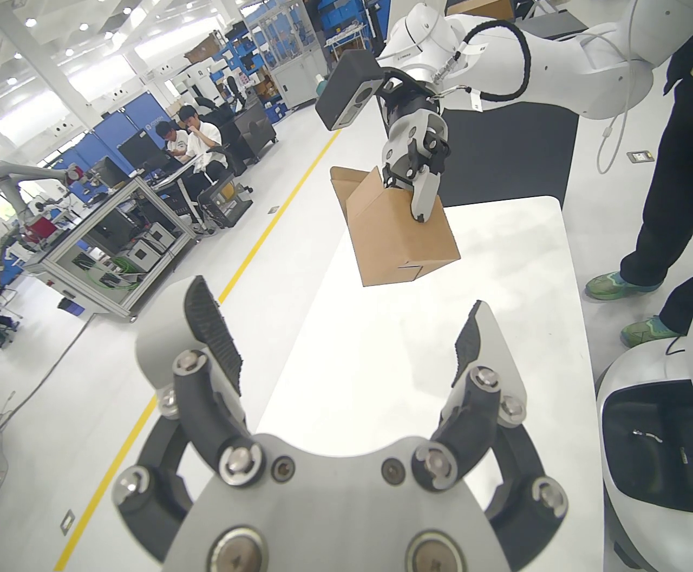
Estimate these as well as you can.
- How much further away from here is point (380, 39) than point (456, 84)?
1: 133cm
2: 1079cm
3: 267cm
4: 537cm
- 4
- Which is at a greater distance from the camera, point (255, 284) or point (386, 245)?
1: point (386, 245)
2: point (255, 284)
- 2
- Give me the depth of point (65, 439).
1: 57cm
2: 105cm
3: 355cm
4: 193cm
- 4
- point (87, 135) further than 330cm from cam
1: No
2: Yes
- 2
- Distance of point (80, 364) from the lens?
1: 539cm
2: 259cm
3: 124cm
- 2
- need distance point (456, 84) to point (80, 364)
1: 383cm
2: 1416cm
3: 737cm
4: 2720cm
- 1
